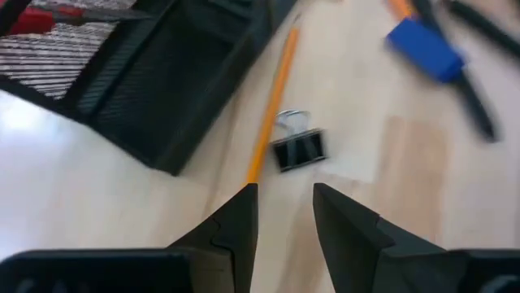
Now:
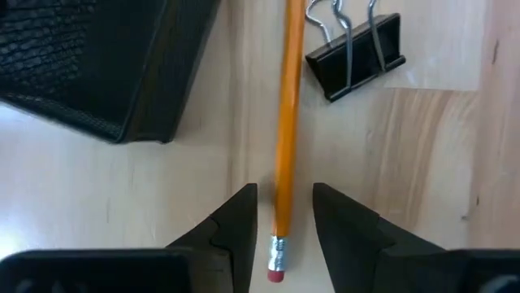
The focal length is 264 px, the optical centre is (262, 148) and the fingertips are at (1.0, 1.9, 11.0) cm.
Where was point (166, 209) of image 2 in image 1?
[161, 222]
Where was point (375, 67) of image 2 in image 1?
[309, 158]
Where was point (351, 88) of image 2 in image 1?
[293, 166]
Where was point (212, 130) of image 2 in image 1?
[202, 176]
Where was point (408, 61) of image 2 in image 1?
[330, 158]
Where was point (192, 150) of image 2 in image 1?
[188, 186]
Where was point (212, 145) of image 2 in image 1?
[201, 185]
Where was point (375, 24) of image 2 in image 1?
[312, 132]
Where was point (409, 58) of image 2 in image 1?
[332, 157]
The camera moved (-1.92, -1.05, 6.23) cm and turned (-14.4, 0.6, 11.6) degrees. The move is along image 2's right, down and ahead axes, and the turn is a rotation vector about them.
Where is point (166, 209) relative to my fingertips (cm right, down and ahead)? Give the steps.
Match in image 1: (161, 222)
Lens distortion: small
With the camera's turn undone = (161, 222) rotated by (14.4, -0.6, -11.6) degrees = (172, 172)
Parallax in y = 172 - 209 = -37 px
Pixels from centre = 172 - 148 = 24 px
Depth = (focal length * move down - pixels from centre * move ahead) / parallax = (264 * (-1.05) - 24 * 6.23) / (-37) = (-277.2 - 149.52) / (-37) = -426.72 / (-37) = 11.5 cm
Right of the camera = (x - centre x) * depth / focal length = (166 - 262) * 11.5 / 264 = -4.2 cm
Down from the camera = (y - centre y) * depth / focal length = (209 - 148) * 11.5 / 264 = 2.7 cm
From the fingertips = (right, down, depth) - fingertips = (-4.2, 2.7, 11.5) - (1.0, 1.9, 11.0) = (-5.2, 0.8, 0.5) cm
Between the fingers? no
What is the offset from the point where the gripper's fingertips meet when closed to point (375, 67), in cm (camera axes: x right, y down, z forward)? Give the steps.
Match in image 1: (309, 158)
Lens distortion: small
With the camera's turn undone = (309, 158) rotated by (14.4, -0.6, -11.6) degrees = (302, 82)
Parallax in x = 302 - 375 = -73 px
Pixels from centre = 302 - 262 = 40 px
Depth = (focal length * move right - pixels from centre * move ahead) / parallax = (264 * (-1.92) - 40 * 6.23) / (-73) = (-506.88 - 249.2) / (-73) = -756.08 / (-73) = 10.4 cm
Right of the camera = (x - centre x) * depth / focal length = (375 - 262) * 10.4 / 264 = 4.5 cm
Down from the camera = (y - centre y) * depth / focal length = (67 - 148) * 10.4 / 264 = -3.2 cm
From the fingertips = (right, down, depth) - fingertips = (4.5, -3.2, 10.4) - (1.0, 1.9, 11.0) = (3.5, -5.1, -0.6) cm
Between the fingers? no
